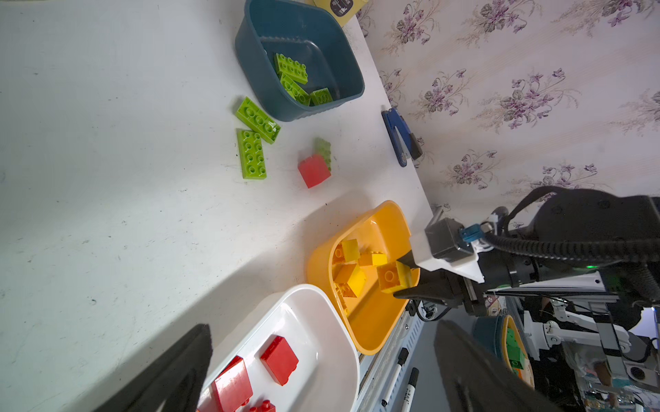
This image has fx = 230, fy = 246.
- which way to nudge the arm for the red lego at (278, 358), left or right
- Left, as far as I can tell.
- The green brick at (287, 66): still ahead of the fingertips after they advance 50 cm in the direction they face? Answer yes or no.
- no
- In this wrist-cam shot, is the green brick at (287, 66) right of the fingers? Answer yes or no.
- no
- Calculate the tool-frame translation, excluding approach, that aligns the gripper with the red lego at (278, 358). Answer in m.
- The alignment correction needed for the red lego at (278, 358) in the gripper's own frame is 0.054 m to the left and 0.192 m down.
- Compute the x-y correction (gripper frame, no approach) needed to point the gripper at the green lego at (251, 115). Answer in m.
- Move 0.103 m to the left and 0.044 m up.
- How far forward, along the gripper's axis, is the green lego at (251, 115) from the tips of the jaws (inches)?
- 11.6 in or so.
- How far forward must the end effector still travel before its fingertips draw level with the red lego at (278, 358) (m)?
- About 0.110 m along the axis.
